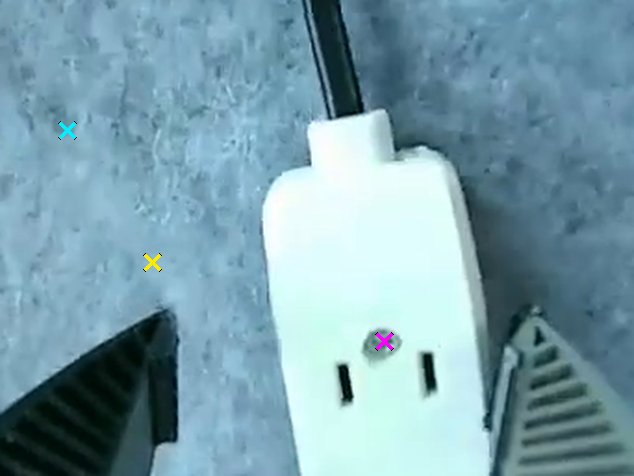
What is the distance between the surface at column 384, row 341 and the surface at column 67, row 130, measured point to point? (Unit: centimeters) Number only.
6.5

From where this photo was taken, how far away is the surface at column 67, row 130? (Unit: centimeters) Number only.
14.1

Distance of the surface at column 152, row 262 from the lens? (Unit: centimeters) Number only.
14.5

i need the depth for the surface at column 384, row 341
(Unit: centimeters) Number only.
12.2

